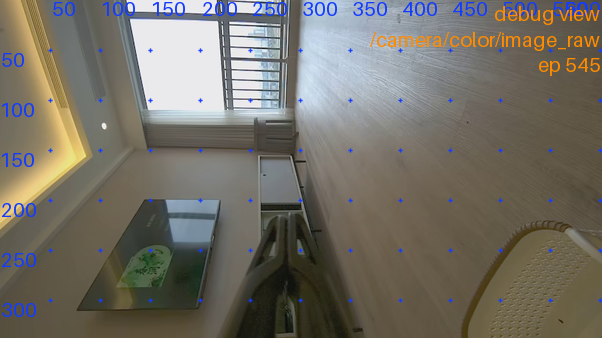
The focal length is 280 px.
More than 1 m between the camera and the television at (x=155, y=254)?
yes
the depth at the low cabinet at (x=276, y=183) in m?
2.34
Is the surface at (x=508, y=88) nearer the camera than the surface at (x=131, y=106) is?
yes
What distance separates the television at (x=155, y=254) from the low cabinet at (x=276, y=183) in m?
1.08
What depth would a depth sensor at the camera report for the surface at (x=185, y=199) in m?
2.82
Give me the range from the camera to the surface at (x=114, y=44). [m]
3.41
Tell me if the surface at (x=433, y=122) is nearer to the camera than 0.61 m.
no
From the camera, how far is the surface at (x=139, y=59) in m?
3.88
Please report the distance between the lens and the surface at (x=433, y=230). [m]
0.83
